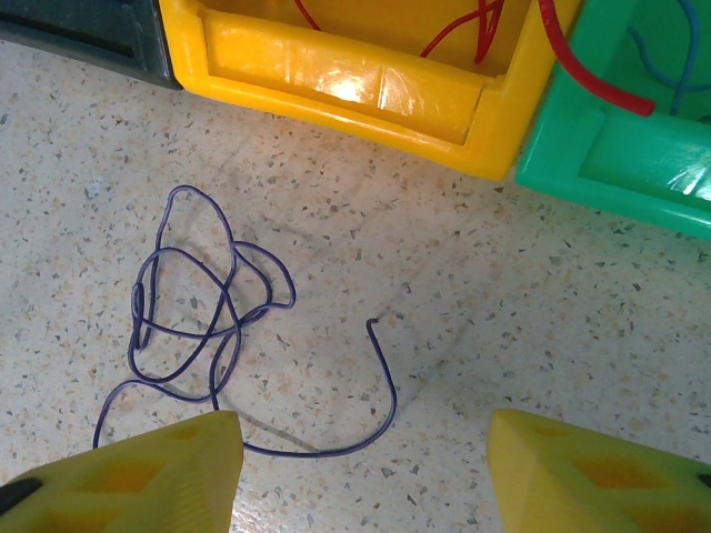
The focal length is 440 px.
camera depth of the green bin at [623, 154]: 11 cm
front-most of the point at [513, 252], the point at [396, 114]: the point at [396, 114]
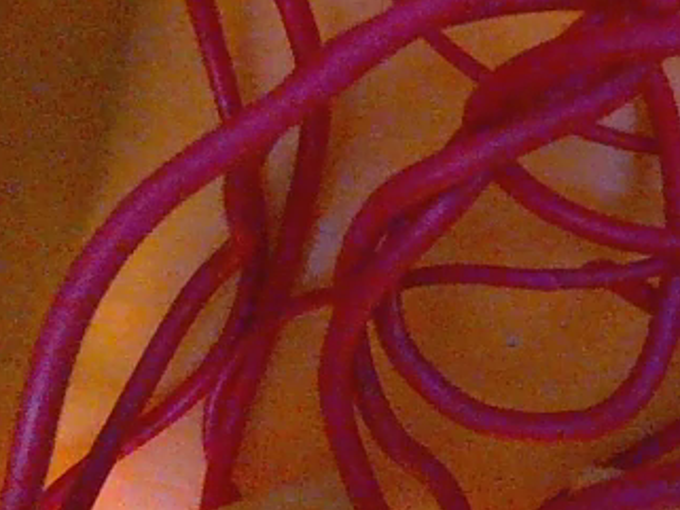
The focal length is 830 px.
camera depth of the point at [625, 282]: 9 cm
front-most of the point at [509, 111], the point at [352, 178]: the point at [509, 111]
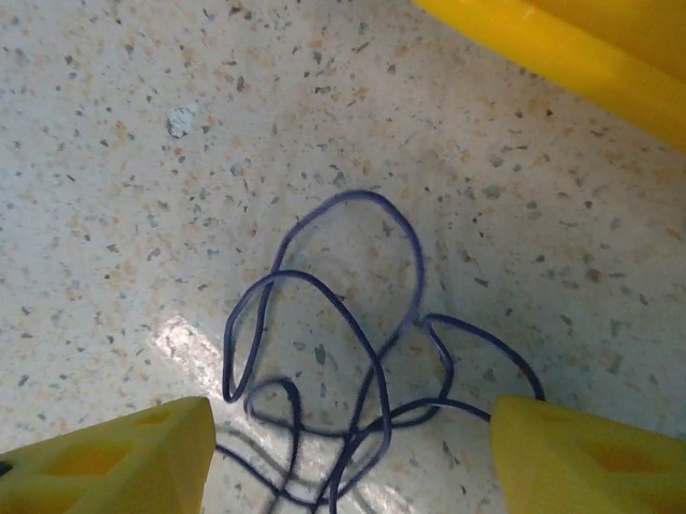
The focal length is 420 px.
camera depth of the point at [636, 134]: 9 cm
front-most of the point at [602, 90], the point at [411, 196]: the point at [602, 90]
